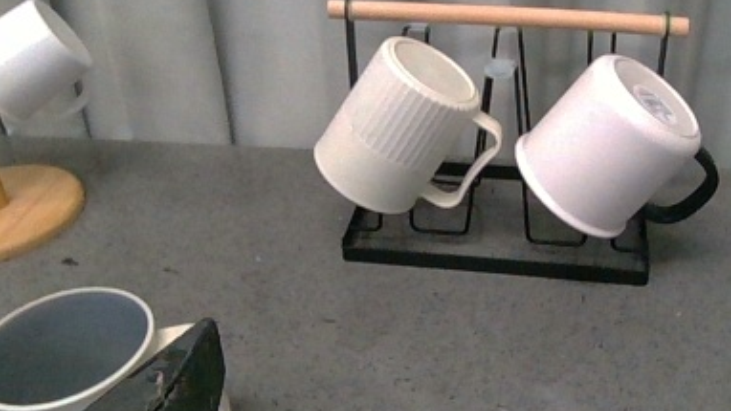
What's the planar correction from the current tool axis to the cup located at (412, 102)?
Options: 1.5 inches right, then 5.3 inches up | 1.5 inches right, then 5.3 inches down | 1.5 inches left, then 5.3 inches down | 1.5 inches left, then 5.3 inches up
1.5 inches left, then 5.3 inches down
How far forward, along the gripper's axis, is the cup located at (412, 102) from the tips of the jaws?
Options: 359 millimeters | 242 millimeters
359 millimeters
